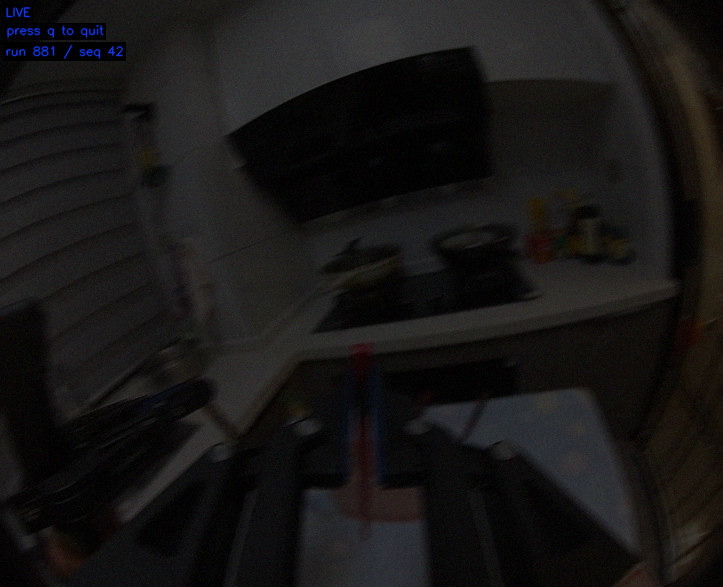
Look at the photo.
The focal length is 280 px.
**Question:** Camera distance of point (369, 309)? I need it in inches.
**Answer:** About 40.0 in.

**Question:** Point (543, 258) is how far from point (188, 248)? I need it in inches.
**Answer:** About 52.3 in.

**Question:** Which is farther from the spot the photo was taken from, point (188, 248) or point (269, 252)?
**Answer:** Point (269, 252).

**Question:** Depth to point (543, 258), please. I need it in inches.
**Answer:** About 37.0 in.

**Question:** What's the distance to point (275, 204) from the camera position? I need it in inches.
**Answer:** About 44.8 in.

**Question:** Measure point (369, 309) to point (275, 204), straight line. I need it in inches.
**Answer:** About 24.6 in.

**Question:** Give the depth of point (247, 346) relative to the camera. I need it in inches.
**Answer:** About 37.2 in.

